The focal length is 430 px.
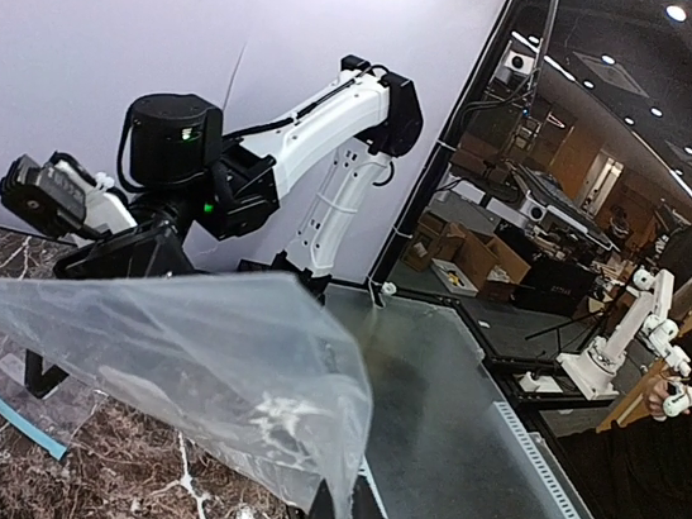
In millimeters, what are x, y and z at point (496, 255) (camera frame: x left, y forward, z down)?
(-1277, 3541, -39)

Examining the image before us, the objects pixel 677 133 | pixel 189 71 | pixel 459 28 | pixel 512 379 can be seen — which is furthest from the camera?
pixel 677 133

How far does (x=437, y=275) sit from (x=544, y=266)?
0.96 metres

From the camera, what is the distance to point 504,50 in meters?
0.72

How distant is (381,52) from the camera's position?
692 mm

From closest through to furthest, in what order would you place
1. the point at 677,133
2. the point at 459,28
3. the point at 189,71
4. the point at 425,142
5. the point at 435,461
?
the point at 435,461 → the point at 189,71 → the point at 459,28 → the point at 425,142 → the point at 677,133

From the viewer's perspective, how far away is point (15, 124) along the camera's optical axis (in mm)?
571

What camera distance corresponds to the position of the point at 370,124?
470mm

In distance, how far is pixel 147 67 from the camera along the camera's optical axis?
0.60m

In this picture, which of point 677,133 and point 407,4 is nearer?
point 407,4

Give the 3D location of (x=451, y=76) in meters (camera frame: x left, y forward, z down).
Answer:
(-0.197, 0.747, -0.340)

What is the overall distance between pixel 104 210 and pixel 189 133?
0.265ft

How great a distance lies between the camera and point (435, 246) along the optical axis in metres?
3.45

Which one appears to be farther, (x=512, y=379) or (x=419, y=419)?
(x=512, y=379)

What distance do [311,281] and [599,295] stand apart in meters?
4.12

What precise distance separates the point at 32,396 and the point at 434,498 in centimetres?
52.4

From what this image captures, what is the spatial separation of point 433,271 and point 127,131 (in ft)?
10.62

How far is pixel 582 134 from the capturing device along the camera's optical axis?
14.496ft

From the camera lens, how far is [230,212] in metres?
0.35

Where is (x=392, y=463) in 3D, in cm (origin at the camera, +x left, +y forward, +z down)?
(-6.6, 55.2, 28.1)

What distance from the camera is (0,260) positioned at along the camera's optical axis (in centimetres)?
52.9

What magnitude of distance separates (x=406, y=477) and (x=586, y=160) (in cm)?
493.4

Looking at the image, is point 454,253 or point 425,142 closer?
point 425,142
